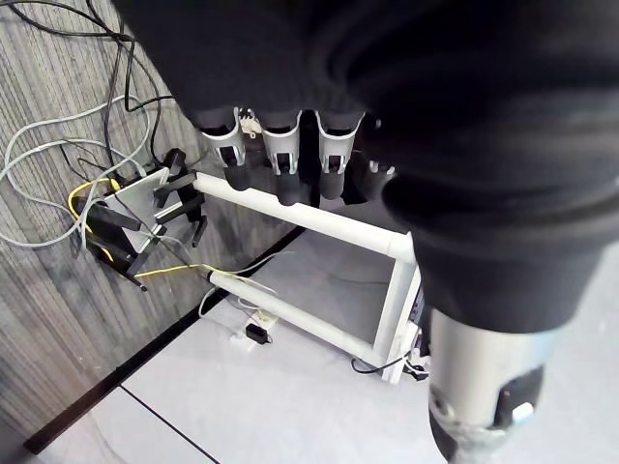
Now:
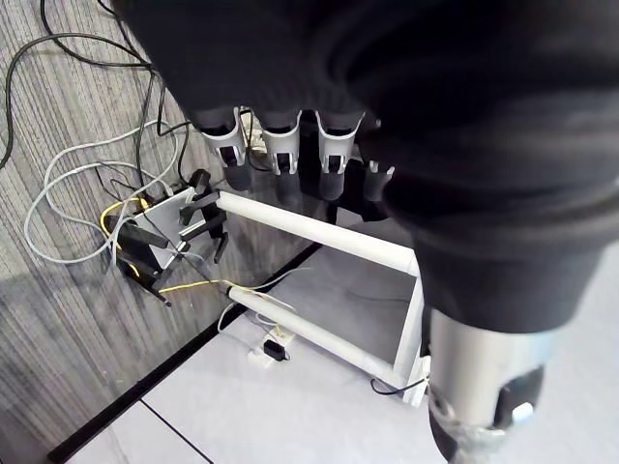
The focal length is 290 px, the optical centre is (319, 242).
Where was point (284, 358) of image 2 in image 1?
[267, 341]
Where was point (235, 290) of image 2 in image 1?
[216, 275]
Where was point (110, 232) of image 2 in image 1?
[79, 214]
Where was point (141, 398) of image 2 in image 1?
[121, 384]
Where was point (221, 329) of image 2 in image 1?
[202, 313]
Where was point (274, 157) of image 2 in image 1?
on the gripper
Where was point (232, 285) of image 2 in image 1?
[213, 270]
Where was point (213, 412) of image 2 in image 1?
[195, 395]
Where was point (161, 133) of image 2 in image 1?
[129, 109]
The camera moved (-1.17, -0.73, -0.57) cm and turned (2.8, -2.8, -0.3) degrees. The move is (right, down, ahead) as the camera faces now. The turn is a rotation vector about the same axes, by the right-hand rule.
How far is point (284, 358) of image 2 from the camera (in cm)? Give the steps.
Same point in image 1: (267, 341)
Lens distortion: small
With the camera's turn undone = (267, 341) rotated by (-2.8, 2.8, 0.3) degrees = (280, 356)
Parallax in x = 280 − 284 = -4 px, too small to triangulate
Estimated depth ≈ 89.4 cm
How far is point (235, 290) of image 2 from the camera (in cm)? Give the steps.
Same point in image 1: (216, 275)
Lens distortion: small
With the camera's turn undone = (216, 275) rotated by (-2.8, 2.8, 0.3) degrees = (231, 288)
Parallax in x = 231 − 235 = -4 px, too small to triangulate
Estimated depth ≈ 101.2 cm
